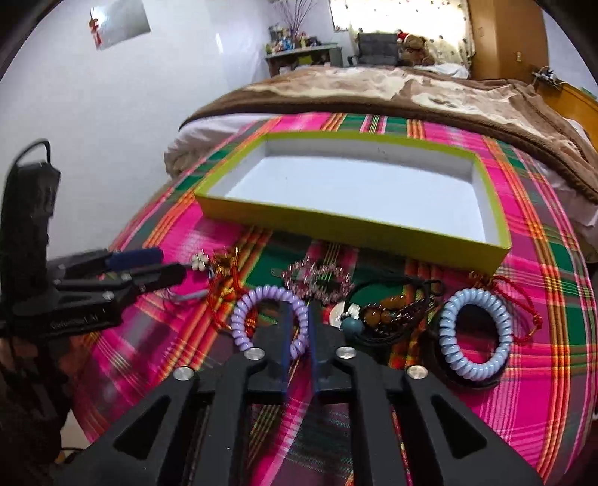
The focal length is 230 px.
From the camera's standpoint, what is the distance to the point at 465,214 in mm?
173

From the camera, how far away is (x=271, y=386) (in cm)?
6.5

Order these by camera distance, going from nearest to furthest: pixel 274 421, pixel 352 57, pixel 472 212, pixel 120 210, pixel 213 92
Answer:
pixel 274 421 < pixel 472 212 < pixel 120 210 < pixel 213 92 < pixel 352 57

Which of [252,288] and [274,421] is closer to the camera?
[274,421]

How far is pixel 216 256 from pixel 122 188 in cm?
137.2

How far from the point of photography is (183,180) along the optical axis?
31.3cm

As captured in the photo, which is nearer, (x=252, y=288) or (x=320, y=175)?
(x=252, y=288)

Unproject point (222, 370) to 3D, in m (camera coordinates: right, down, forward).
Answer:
(-0.026, 0.041, 0.069)

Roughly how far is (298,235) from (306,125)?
273 millimetres

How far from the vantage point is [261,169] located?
28.2 centimetres

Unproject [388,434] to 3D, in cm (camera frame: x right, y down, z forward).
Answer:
(2.3, 4.6, 4.1)

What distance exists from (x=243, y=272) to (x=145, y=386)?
124mm

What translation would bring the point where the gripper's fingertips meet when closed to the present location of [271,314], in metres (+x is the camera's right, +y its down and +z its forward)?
(-0.019, 0.007, 0.023)

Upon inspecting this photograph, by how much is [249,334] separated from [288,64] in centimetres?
279.8

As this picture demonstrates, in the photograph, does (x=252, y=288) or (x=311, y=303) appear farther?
(x=252, y=288)

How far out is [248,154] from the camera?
0.905ft

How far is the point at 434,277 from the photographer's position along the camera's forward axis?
0.144 meters

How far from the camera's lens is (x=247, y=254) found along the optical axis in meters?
0.191

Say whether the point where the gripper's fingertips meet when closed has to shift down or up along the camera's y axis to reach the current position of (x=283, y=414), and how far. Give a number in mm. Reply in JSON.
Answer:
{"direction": "down", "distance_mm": 56}

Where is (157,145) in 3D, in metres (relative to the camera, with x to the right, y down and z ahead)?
(-0.924, -0.691, 1.195)

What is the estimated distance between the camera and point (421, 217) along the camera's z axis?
0.180m

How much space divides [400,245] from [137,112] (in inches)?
62.27

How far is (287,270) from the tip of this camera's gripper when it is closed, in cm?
4.3

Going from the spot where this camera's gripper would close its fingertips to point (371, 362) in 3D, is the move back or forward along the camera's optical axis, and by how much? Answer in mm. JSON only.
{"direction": "back", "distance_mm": 57}

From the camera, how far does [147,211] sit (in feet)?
0.919

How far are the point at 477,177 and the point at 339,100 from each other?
1.466ft

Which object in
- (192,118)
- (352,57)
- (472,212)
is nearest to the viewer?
(472,212)
